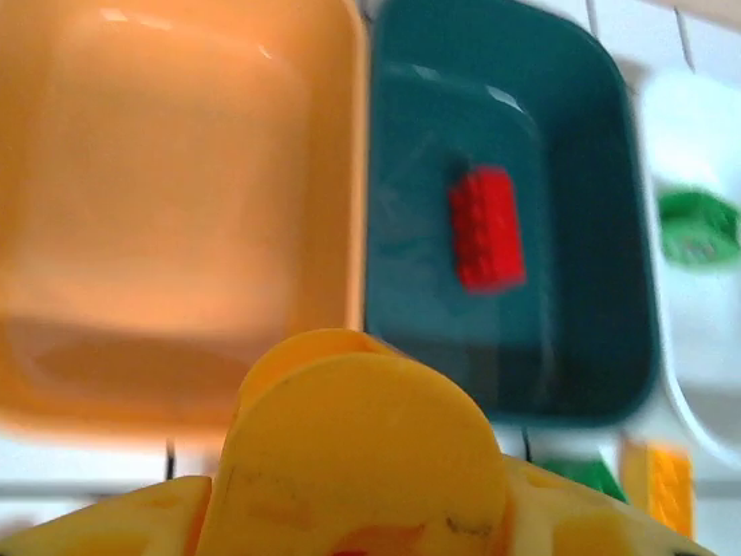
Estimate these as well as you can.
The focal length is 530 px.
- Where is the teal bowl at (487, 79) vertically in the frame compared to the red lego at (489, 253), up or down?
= up
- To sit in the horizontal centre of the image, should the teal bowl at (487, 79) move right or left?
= left
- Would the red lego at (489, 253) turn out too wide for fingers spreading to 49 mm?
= no
